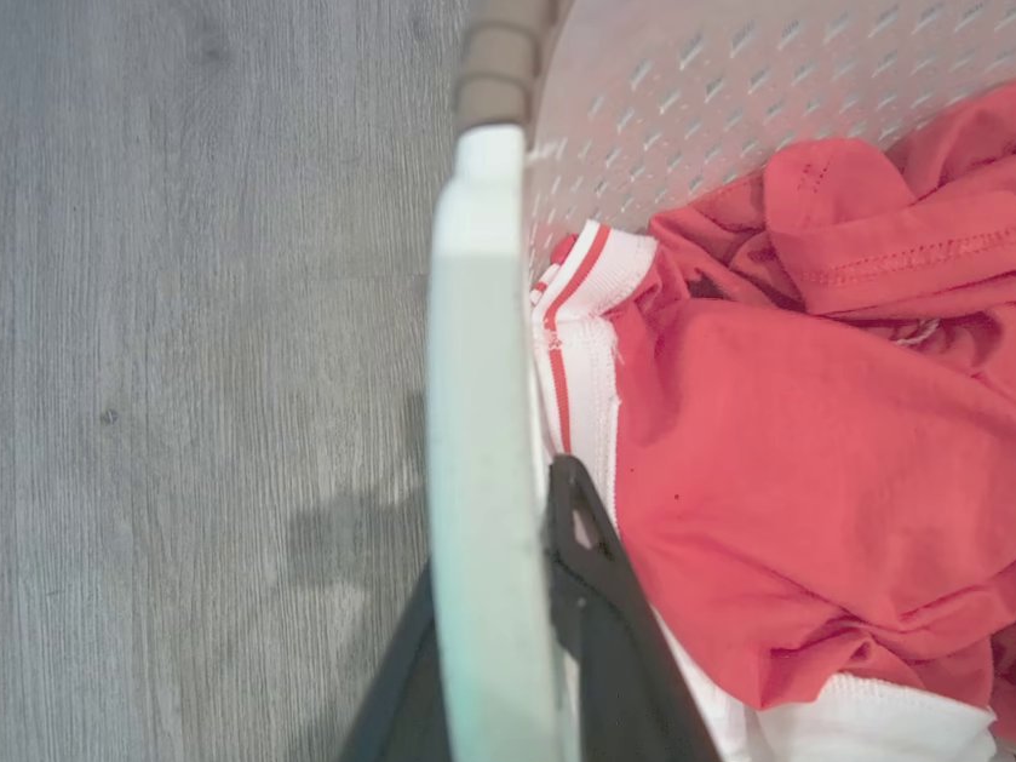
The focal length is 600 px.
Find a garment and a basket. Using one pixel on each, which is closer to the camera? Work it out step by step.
Garment: at (884, 388), depth ≈ 16.6 cm
Basket: at (642, 81), depth ≈ 13.2 cm
Comparison: 13.2 < 16.6
Closer to the camera: basket
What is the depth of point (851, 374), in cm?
16.6
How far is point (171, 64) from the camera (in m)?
0.390
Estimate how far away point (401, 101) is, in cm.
40.2
